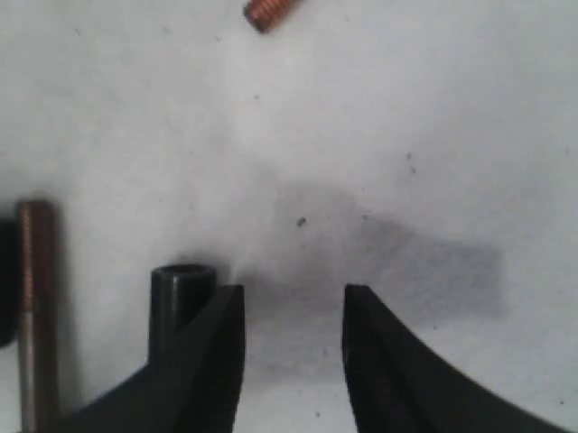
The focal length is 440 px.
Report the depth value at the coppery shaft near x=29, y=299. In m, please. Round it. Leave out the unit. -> 0.11
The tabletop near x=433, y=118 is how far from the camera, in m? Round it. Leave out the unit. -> 0.12
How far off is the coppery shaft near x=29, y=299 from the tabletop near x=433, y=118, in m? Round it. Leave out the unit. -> 0.12
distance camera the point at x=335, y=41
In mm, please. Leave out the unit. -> 123
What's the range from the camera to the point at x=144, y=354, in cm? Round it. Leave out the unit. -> 13
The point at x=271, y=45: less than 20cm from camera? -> yes
